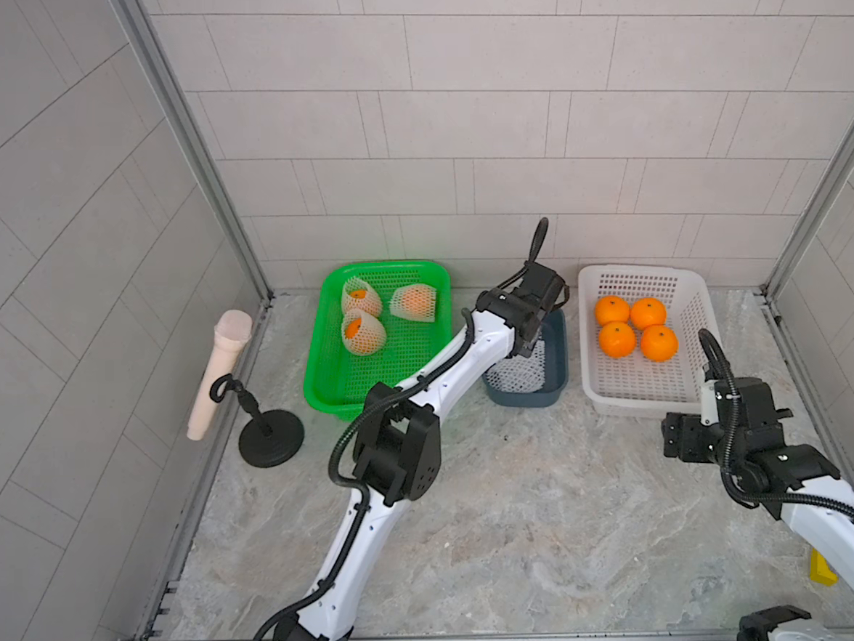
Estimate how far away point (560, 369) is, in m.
1.04
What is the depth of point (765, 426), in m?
0.64
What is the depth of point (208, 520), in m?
0.88
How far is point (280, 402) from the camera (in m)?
1.03
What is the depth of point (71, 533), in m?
0.70
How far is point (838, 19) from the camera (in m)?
0.84
